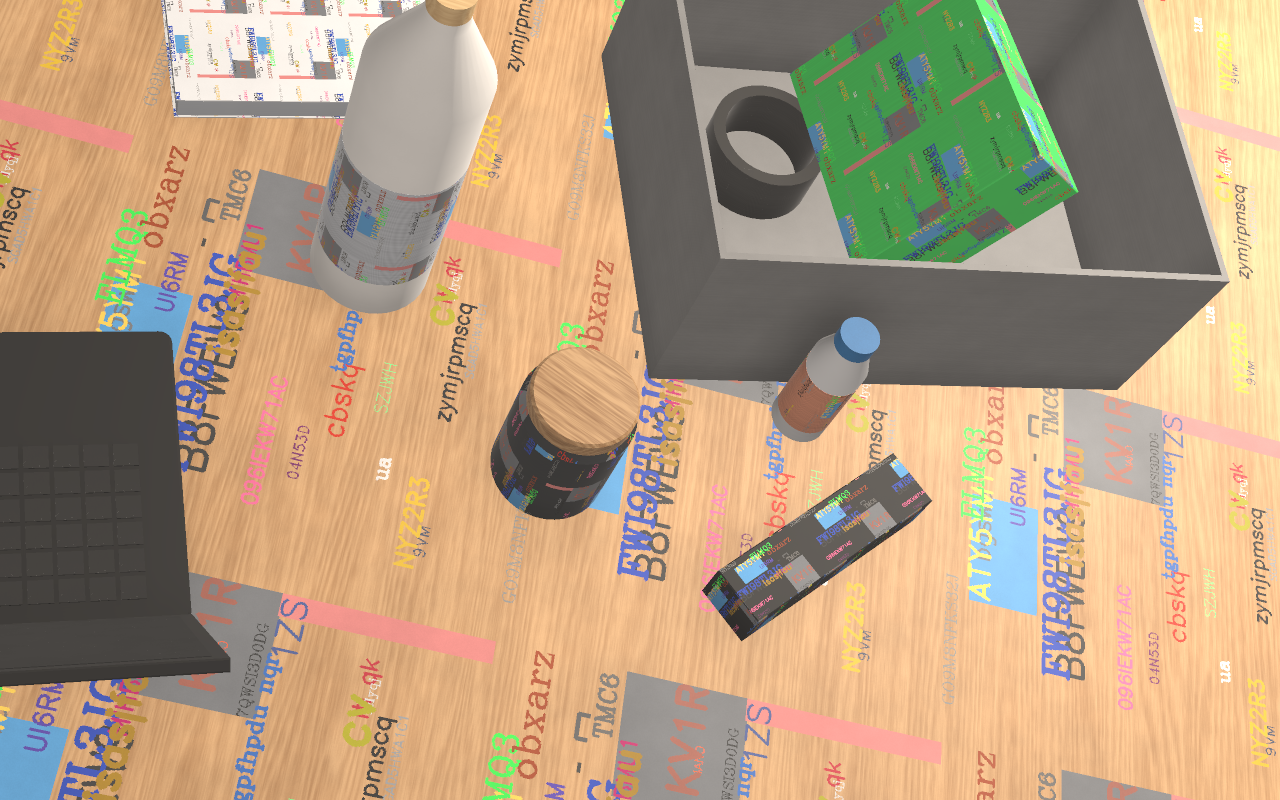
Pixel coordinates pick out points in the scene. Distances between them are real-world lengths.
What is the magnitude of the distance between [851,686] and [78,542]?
1.766 feet

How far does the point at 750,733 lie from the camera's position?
4.359 feet

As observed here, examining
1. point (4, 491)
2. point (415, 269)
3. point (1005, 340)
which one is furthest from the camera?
point (1005, 340)

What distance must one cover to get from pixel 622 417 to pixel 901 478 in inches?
9.79

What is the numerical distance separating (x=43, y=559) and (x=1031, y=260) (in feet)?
2.707

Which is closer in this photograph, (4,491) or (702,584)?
(4,491)

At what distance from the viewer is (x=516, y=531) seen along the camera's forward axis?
4.430ft

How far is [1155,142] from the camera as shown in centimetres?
151.0

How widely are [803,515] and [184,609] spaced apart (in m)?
0.436

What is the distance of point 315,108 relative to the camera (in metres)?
1.457

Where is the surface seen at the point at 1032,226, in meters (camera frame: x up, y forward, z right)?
(0.146, 1.618, 0.329)

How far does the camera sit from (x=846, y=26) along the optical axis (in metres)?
1.575

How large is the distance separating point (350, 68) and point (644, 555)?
438 mm

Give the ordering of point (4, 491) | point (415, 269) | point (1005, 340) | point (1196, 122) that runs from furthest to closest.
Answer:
point (1196, 122) > point (1005, 340) > point (415, 269) > point (4, 491)

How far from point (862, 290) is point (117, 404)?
20.43 inches

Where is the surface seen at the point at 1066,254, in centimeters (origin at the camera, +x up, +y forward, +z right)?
(12.2, 161.4, 35.7)

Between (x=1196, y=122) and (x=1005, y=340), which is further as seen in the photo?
(x=1196, y=122)

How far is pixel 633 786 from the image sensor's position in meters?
1.286

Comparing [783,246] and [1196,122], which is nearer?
[783,246]

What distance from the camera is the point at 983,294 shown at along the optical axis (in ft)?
4.565

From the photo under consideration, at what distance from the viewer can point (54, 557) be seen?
48.60 inches

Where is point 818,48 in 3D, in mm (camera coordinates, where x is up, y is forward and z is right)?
(291, 1597, 148)

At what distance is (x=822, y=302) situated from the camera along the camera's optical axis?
1371 mm
